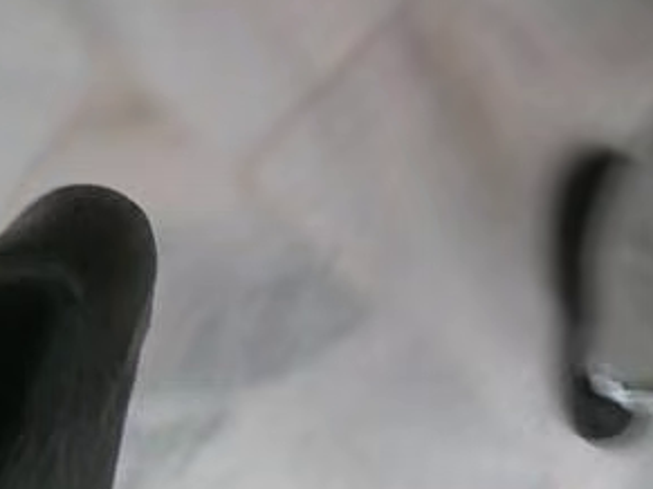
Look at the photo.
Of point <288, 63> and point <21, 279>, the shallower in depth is point <21, 279>.
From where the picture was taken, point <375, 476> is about six hundred forty-six millimetres away.
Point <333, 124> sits six hundred twenty-one millimetres from the camera.
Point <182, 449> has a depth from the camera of six hundred sixty-four millimetres.
